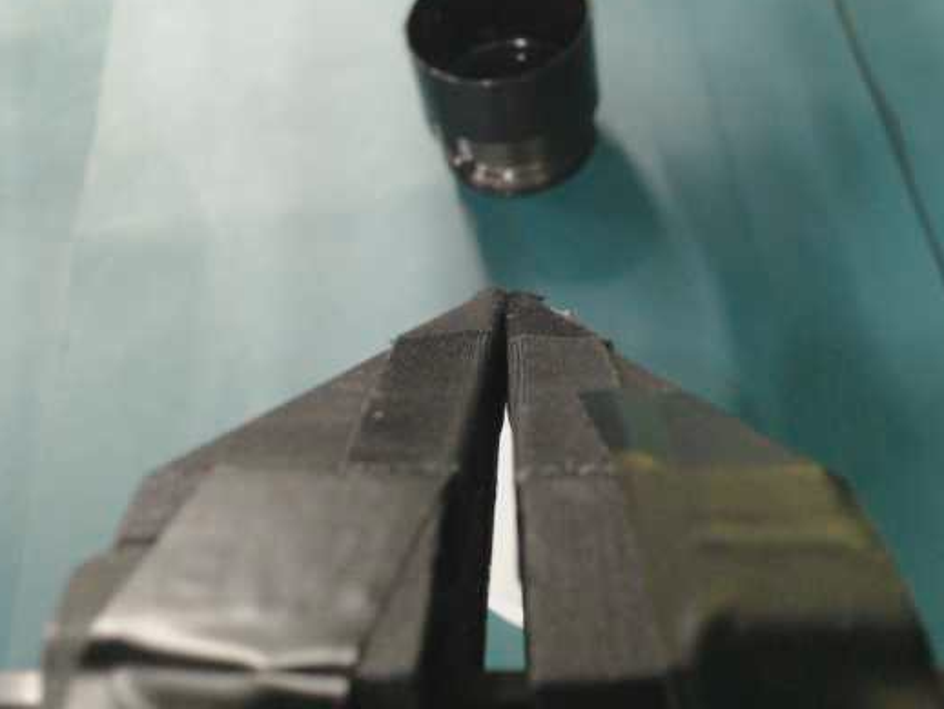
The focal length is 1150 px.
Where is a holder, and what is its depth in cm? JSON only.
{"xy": [502, 61], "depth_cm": 48.3}
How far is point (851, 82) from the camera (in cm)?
48.0
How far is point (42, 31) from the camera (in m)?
0.564
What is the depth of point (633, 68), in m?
0.500
